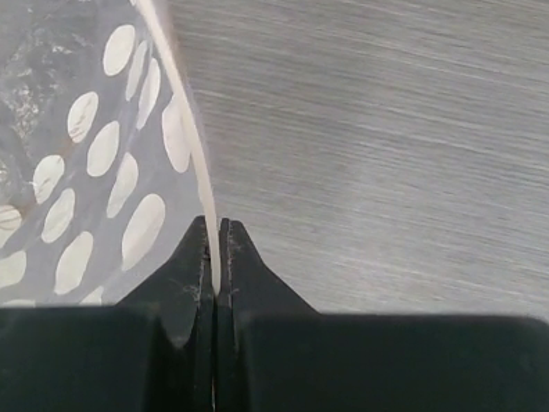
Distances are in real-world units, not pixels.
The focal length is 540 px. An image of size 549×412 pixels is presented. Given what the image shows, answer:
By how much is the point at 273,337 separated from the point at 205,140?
0.315 meters

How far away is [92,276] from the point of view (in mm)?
342

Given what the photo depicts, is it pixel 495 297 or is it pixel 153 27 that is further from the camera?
pixel 495 297

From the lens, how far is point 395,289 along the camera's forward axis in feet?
1.176

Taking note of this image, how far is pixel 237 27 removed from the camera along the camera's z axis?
34.0cm

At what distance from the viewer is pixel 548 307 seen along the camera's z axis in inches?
14.40

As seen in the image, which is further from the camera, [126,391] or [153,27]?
[153,27]

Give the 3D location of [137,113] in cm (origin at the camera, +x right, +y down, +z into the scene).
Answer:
(-8.6, -5.8, 33.3)

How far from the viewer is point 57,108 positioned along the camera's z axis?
0.335 meters

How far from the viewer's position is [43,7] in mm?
327

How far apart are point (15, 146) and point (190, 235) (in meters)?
0.257

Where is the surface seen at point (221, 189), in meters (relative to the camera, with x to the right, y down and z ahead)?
(-0.035, -0.011, 0.347)

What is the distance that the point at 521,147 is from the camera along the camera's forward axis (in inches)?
14.05

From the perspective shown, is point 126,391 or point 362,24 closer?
point 126,391

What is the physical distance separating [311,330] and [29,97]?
0.348 metres

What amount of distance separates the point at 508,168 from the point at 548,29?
0.092 meters

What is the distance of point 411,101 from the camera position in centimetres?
35.0

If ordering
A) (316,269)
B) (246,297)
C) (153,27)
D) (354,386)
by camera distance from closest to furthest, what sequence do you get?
(354,386)
(246,297)
(153,27)
(316,269)

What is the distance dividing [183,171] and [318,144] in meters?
0.087

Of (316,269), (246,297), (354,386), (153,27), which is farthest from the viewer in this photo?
(316,269)

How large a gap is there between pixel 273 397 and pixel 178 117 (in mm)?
313

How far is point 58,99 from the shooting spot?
0.335m

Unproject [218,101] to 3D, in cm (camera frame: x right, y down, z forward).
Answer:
(-3.6, -6.6, 34.2)
